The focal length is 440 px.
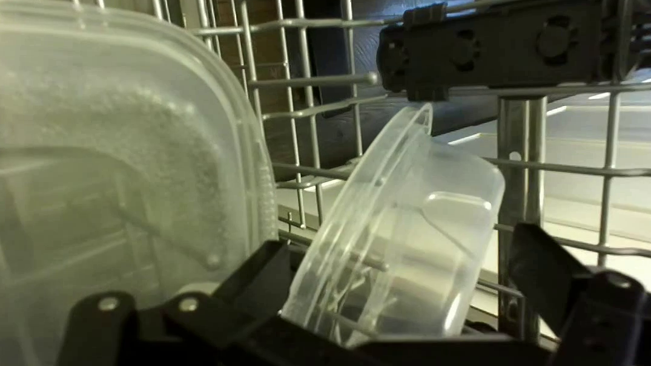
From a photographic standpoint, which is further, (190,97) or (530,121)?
(530,121)

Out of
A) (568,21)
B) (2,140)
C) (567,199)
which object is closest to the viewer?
(2,140)

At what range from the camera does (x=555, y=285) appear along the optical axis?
0.13m

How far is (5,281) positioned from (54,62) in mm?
70

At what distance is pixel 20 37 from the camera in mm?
132

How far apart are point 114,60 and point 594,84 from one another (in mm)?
216

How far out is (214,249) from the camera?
0.17 metres

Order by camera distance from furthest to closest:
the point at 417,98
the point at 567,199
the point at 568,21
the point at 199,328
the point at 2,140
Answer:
the point at 567,199 → the point at 417,98 → the point at 568,21 → the point at 2,140 → the point at 199,328

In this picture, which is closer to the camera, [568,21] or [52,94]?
[52,94]

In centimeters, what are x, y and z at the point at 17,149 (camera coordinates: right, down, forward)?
(-9.3, -1.0, 13.1)

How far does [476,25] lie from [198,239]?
203 mm

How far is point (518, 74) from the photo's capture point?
25.2 centimetres

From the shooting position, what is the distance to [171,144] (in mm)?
156

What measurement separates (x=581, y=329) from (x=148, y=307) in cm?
9.4

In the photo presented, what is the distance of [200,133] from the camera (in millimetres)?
161

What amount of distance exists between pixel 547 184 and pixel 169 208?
0.56m

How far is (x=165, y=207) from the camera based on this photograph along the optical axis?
158 millimetres

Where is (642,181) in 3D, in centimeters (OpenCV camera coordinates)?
(39.2, -0.1, 56.8)

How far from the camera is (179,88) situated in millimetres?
159

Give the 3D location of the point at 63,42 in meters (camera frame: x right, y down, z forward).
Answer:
(-0.083, -0.044, 0.139)

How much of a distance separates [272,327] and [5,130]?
0.337 feet

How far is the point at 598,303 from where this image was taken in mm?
103

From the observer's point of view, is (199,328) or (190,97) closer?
(199,328)
